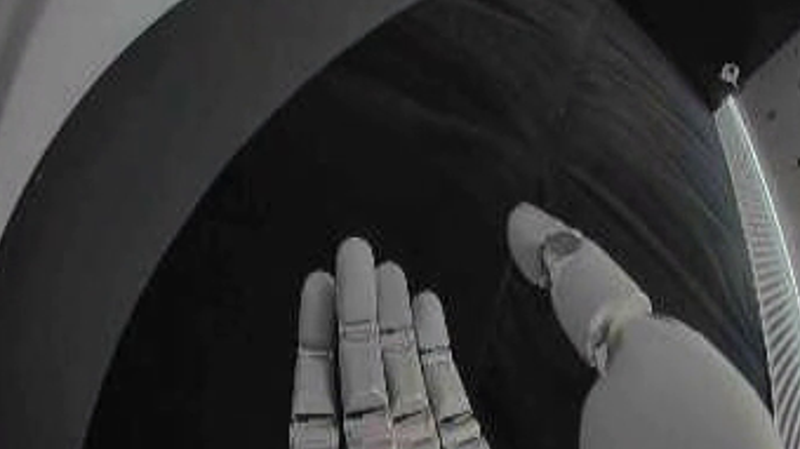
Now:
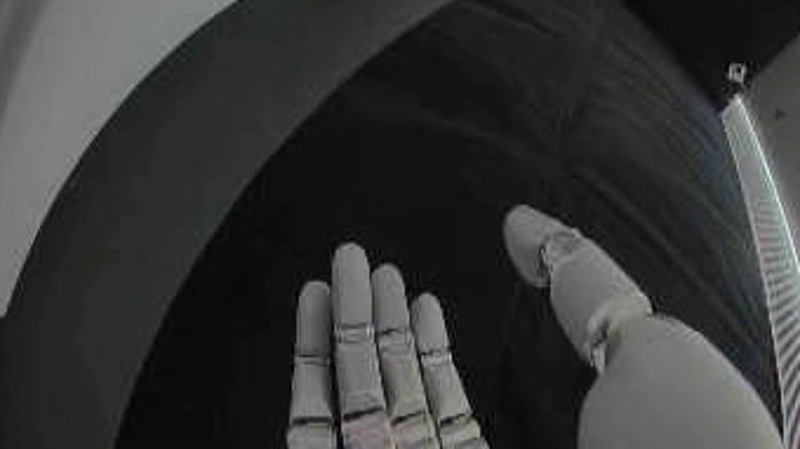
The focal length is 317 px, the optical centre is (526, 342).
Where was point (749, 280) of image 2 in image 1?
[741, 282]
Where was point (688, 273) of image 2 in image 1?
[680, 273]
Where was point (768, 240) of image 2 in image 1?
[760, 240]
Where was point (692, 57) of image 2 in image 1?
[686, 58]
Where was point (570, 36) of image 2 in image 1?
[563, 33]
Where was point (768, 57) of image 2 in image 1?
[761, 58]
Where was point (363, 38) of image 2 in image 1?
[343, 25]
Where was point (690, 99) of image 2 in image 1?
[683, 99]
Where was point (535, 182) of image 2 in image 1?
[527, 180]
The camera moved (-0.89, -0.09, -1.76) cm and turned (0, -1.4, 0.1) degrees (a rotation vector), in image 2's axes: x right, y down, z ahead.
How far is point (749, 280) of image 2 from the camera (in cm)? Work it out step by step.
Same point in image 1: (741, 282)
Lens distortion: too large to triangulate
Depth by eye ~ 168.3 cm
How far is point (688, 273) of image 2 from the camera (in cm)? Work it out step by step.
Same point in image 1: (680, 273)
Lens distortion: too large to triangulate
Depth by eye ~ 123.5 cm
